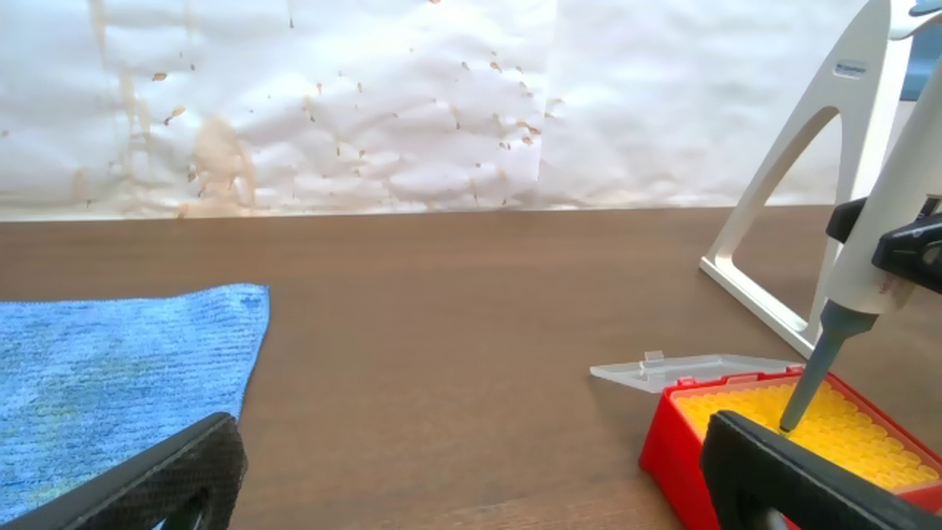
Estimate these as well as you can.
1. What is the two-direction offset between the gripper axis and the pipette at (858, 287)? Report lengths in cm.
Right by 17.1 cm, then down by 2.9 cm
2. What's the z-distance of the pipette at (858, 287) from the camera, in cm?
21.3 cm
